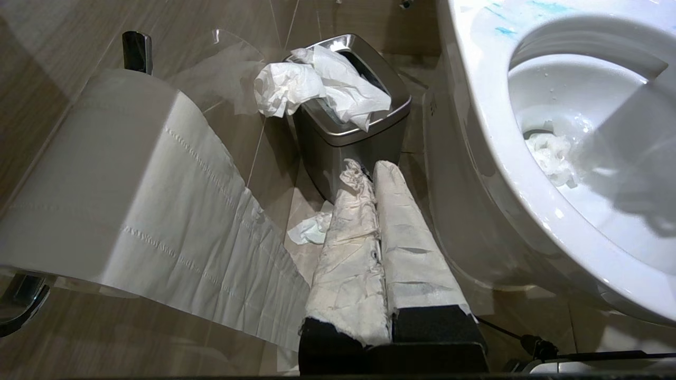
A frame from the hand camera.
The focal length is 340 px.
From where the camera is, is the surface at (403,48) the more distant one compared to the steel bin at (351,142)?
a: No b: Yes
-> b
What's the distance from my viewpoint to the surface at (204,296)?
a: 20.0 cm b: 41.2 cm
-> a
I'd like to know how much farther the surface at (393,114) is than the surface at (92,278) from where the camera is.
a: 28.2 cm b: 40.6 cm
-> b
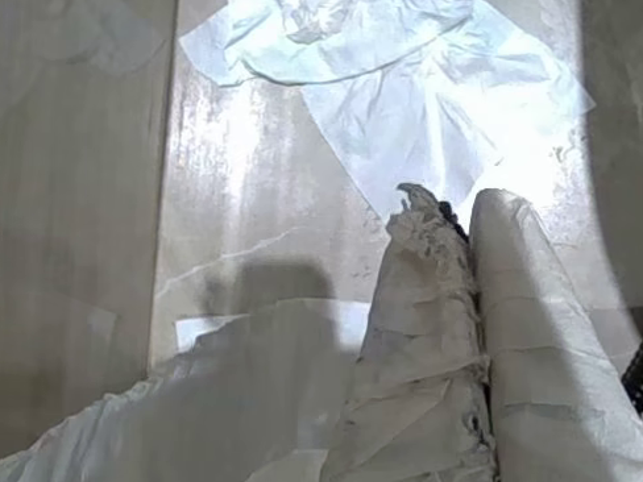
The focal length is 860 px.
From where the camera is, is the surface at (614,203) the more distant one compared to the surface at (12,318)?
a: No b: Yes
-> b
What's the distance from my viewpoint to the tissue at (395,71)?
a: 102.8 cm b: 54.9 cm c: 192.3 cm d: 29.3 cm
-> b
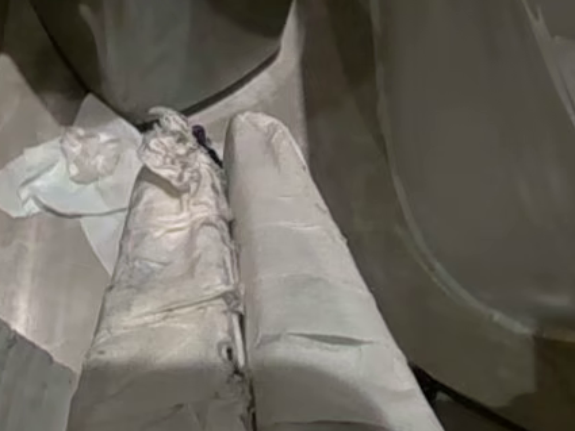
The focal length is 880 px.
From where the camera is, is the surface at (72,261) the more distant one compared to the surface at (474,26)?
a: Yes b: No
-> a
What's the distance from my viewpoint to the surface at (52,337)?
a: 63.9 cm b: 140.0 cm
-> a
